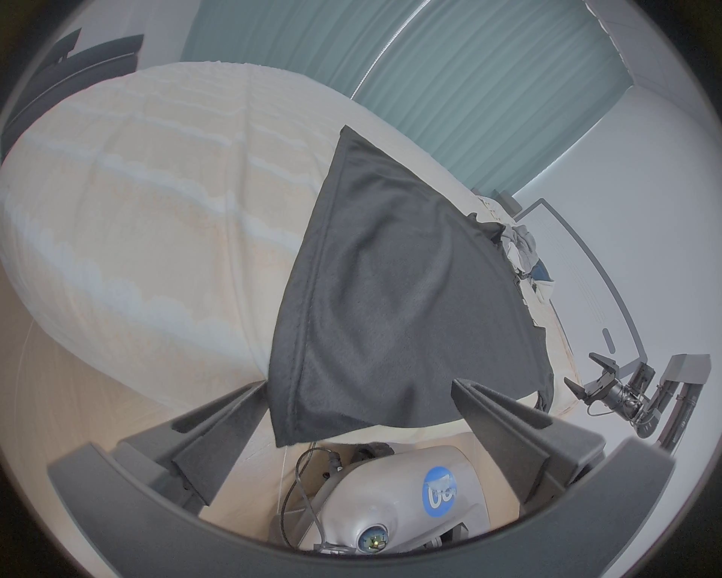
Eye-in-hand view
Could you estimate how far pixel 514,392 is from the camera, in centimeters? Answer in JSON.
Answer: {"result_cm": 19.7}
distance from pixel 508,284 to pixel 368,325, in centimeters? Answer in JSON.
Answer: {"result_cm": 42.7}
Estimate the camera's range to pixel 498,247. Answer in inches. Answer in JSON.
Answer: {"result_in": 21.4}
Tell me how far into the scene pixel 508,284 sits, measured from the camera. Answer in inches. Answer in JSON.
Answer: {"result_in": 15.1}
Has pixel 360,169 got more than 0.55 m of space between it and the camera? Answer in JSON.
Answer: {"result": false}
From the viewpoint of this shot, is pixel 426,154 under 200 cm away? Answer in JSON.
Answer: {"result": true}
